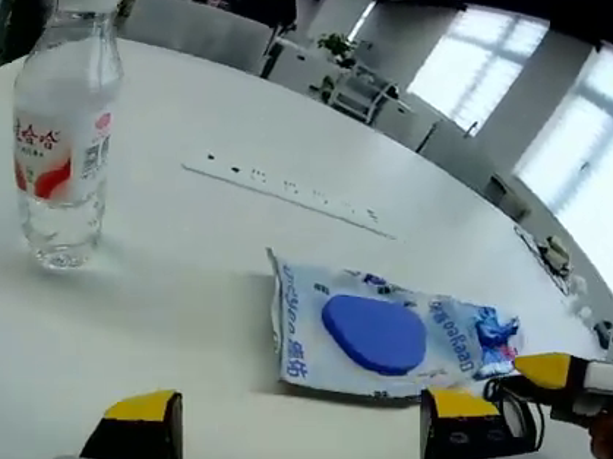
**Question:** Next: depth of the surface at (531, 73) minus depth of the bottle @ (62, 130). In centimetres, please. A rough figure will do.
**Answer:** roughly 210 cm

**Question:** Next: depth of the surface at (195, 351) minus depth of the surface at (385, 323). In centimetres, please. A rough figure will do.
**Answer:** roughly -8 cm

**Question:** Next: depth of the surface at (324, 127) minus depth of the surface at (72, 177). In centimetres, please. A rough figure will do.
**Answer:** roughly 55 cm

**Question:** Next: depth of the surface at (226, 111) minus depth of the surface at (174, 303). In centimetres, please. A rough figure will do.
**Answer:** roughly 29 cm

